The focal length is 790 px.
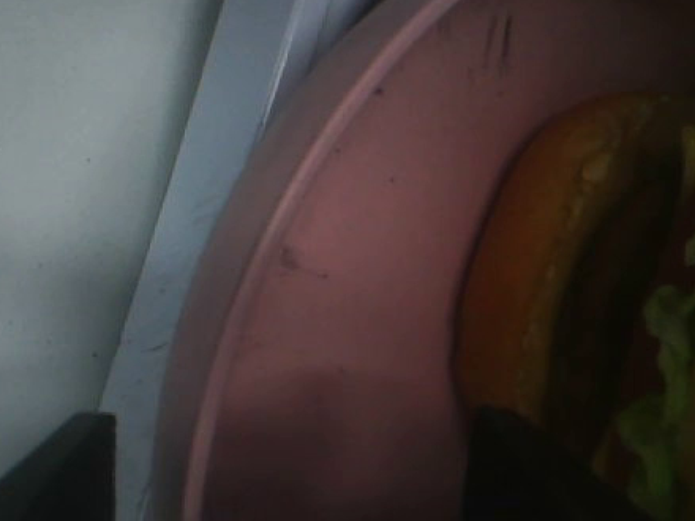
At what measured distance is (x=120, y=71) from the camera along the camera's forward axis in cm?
18.8

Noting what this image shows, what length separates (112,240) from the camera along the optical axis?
0.196m

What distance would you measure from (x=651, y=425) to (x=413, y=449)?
0.062 metres

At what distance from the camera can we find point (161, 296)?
171mm

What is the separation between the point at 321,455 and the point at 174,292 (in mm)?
52

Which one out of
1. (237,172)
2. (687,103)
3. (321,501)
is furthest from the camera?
(687,103)

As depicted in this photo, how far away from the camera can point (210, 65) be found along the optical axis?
6.94 inches

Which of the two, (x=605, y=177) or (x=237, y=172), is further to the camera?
(x=605, y=177)

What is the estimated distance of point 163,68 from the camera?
7.70 inches

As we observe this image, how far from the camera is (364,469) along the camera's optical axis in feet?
0.642

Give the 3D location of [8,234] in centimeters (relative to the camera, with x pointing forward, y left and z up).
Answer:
(17.8, 7.8, 0.6)

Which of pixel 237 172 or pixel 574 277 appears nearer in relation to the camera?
pixel 237 172

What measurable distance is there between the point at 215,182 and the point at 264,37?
0.032 meters

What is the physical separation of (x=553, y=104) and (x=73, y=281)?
13.1cm

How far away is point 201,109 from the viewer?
6.87 inches

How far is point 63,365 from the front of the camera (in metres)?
0.195

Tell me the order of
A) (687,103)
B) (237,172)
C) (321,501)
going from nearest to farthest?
(237,172), (321,501), (687,103)

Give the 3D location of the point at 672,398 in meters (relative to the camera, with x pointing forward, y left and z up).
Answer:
(0.163, -0.064, -0.028)

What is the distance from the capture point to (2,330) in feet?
0.598

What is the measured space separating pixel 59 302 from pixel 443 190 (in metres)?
0.099

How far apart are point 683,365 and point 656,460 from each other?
20mm

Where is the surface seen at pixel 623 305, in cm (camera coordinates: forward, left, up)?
(19.2, -6.5, -1.1)
